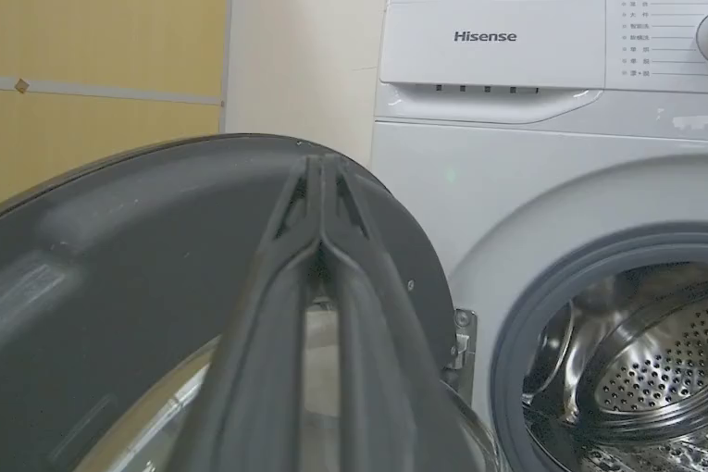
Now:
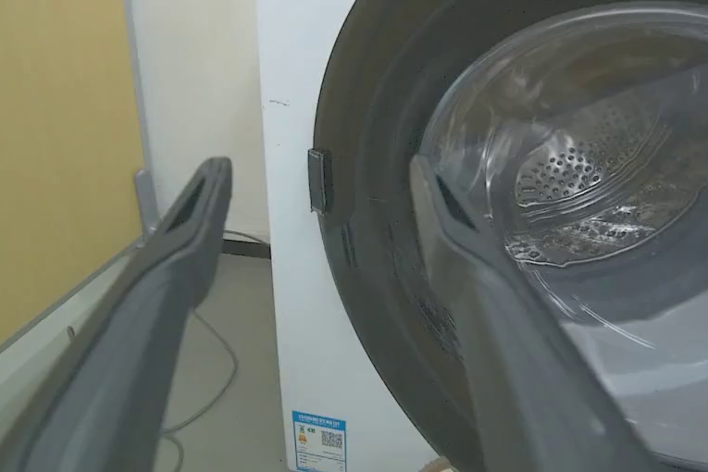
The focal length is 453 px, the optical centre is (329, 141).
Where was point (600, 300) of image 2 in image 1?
out of view
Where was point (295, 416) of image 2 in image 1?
out of view
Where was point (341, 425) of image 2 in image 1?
out of view
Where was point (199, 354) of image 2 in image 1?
out of view
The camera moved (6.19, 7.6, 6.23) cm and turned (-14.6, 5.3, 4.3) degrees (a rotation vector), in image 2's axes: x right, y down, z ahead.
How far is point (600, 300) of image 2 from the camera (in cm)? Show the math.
Same point in image 1: out of view, so can't triangulate
Depth ≈ 44.4 cm
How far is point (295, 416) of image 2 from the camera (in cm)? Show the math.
Same point in image 1: out of view, so can't triangulate
Depth ≈ 56.5 cm
